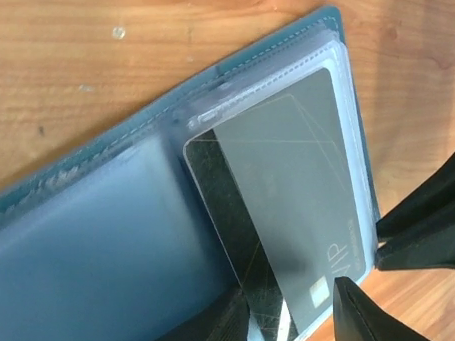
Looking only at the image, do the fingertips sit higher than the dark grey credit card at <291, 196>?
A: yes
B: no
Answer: B: no
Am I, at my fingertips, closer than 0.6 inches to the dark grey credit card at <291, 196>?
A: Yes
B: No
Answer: B: No
